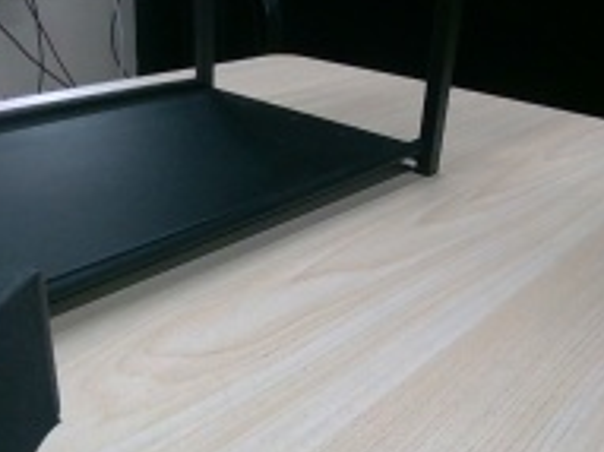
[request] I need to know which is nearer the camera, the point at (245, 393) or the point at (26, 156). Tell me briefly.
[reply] The point at (245, 393) is closer to the camera.
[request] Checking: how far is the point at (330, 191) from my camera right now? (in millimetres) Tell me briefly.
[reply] Close to 376 millimeters.
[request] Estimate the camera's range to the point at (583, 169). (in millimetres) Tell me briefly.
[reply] Roughly 454 millimeters from the viewpoint.
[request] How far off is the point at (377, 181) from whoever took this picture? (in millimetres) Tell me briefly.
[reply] Estimated at 412 millimeters.
